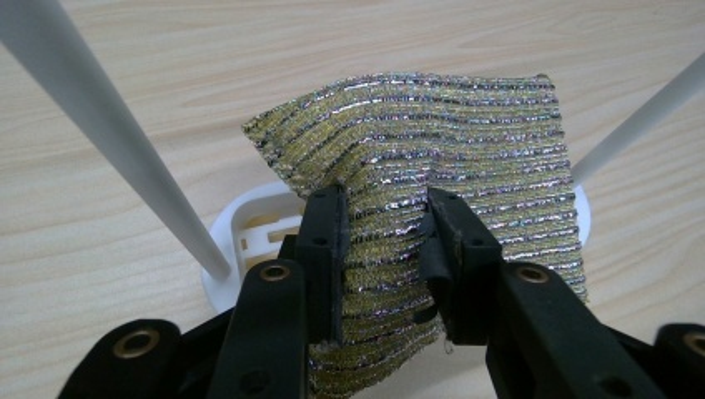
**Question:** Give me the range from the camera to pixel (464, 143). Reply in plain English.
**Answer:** That's 11.9 cm.

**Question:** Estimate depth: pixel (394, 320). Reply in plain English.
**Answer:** I'd say 9.2 cm.

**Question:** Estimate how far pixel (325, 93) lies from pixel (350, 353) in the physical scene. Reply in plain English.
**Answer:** The distance is about 7.3 cm.

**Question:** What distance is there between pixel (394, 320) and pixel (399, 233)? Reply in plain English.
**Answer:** Looks like 2.2 cm.

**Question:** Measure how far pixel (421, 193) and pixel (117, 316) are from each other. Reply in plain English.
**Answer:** roughly 13.5 cm

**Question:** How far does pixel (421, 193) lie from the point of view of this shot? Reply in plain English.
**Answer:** Maybe 10.1 cm.

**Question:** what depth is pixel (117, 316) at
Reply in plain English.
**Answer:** 14.8 cm, roughly.

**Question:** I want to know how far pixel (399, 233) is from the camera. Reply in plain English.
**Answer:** It's roughly 9.5 cm from the lens.

